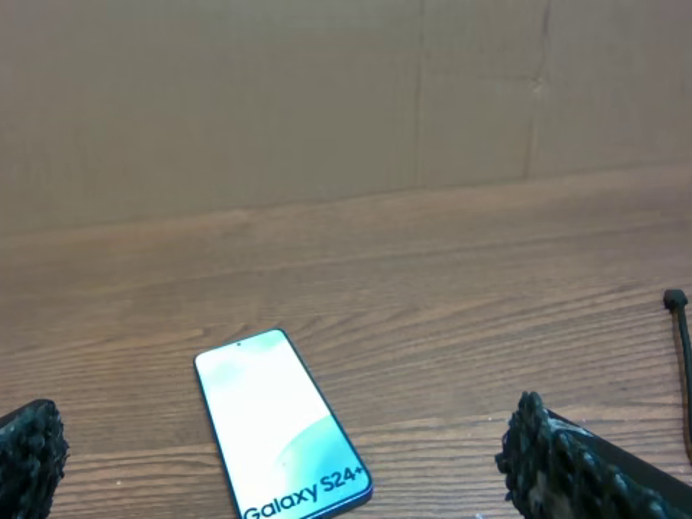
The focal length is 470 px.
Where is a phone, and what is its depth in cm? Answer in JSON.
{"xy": [299, 476], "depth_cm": 26.3}
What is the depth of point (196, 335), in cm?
40.1
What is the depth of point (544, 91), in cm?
57.1
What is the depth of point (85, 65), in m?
0.542
